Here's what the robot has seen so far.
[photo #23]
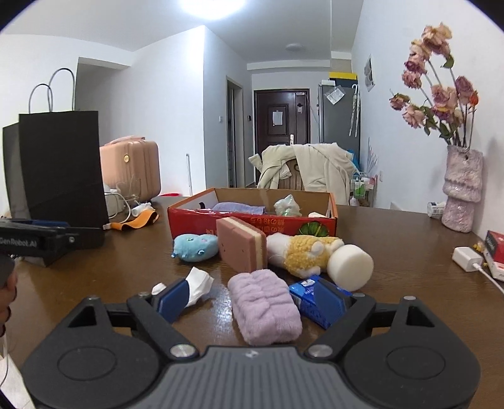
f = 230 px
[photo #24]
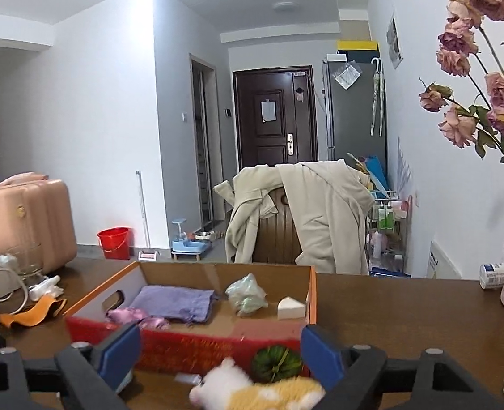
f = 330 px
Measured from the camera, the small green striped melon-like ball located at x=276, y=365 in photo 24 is 32.4 cm away.
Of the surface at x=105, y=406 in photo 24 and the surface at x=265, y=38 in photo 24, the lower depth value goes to the surface at x=105, y=406 in photo 24.
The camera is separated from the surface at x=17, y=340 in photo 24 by 41.4 cm.
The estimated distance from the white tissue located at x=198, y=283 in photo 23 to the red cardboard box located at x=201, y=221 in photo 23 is 17.4 cm.
